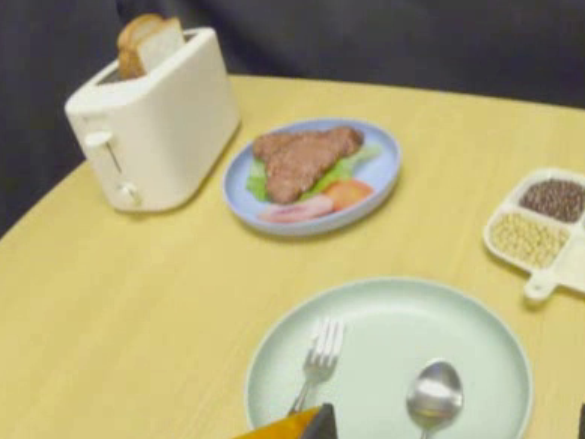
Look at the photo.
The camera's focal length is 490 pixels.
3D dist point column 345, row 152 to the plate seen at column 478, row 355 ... 312 millimetres
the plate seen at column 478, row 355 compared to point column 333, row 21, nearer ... the plate seen at column 478, row 355
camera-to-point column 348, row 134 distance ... 559 millimetres
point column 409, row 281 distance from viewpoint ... 371 millimetres
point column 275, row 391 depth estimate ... 341 millimetres
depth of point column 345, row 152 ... 549 millimetres
